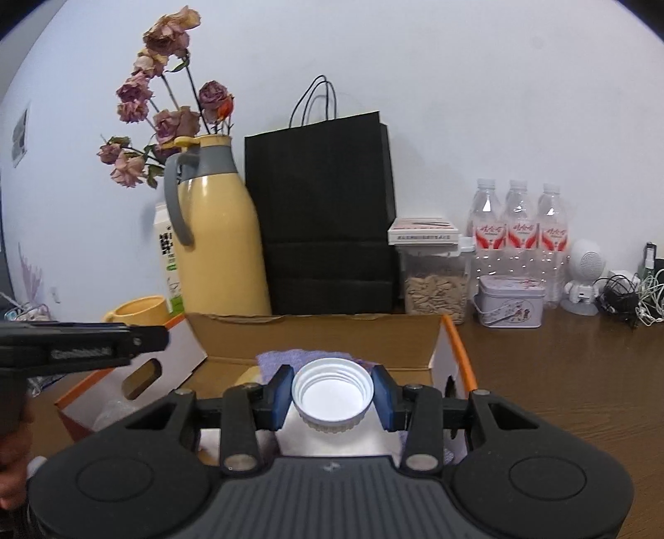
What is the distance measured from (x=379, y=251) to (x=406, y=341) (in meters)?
0.176

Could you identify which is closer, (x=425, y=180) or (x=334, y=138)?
(x=334, y=138)

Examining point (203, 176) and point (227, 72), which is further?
point (227, 72)

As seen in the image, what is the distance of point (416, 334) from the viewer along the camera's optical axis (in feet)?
1.055

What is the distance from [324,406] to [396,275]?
378 mm

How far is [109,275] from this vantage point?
0.869 metres

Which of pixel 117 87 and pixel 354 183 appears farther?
pixel 117 87

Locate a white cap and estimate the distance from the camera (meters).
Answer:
(331, 394), 0.134 meters

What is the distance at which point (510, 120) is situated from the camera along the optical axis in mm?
416

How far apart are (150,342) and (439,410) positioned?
159 millimetres

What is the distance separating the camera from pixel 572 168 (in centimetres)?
40.3

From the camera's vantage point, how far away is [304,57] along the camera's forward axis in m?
0.480

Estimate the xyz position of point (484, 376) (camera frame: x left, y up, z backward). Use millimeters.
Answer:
(-172, -87, -312)

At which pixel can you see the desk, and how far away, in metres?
[560, 373], 0.284 metres

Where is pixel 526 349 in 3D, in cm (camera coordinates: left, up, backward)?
(-25.9, -6.7, -35.0)

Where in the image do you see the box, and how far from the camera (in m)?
(450, 332), 0.269 m

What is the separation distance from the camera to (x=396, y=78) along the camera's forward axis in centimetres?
45.3

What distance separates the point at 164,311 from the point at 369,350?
312mm

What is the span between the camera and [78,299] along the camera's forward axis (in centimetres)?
100.4

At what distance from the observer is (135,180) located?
45.5cm
